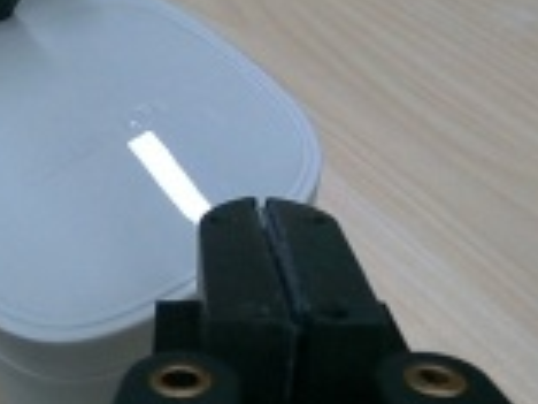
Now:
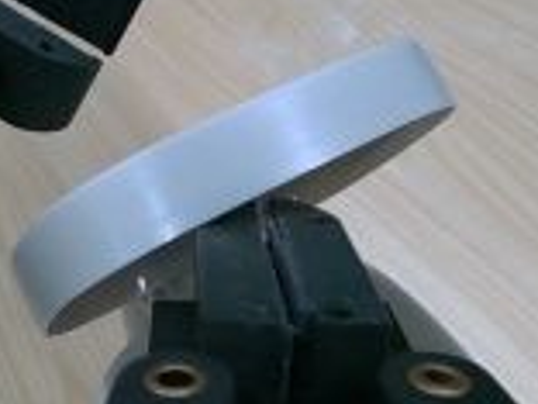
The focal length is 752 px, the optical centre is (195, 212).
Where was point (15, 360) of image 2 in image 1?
out of view
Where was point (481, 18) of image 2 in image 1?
out of view
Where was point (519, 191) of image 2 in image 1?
[350, 50]
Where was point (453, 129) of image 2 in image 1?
out of view
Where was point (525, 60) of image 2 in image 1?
out of view
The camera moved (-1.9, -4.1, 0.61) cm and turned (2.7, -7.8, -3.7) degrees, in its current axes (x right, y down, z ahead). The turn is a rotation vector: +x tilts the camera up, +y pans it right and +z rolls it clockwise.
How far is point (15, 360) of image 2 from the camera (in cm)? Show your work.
In image 1: out of view, so can't triangulate
Depth ≈ 27.6 cm
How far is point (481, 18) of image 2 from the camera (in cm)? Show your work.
In image 1: out of view, so can't triangulate
Depth ≈ 38.7 cm
